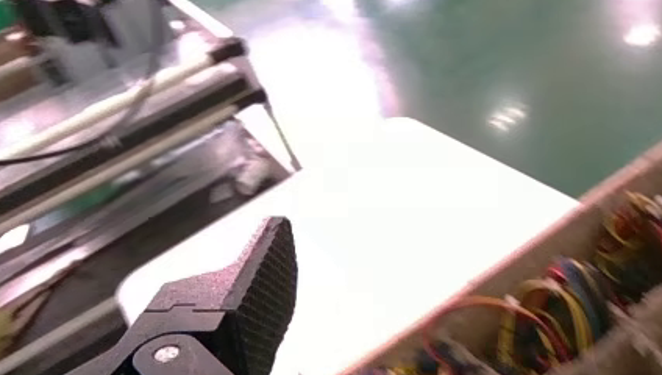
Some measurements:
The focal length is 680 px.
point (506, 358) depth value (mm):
446
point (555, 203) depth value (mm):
929
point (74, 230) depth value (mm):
2113
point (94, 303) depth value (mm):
1758
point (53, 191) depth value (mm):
1485
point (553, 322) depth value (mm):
435
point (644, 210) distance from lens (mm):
441
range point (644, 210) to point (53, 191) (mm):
1288
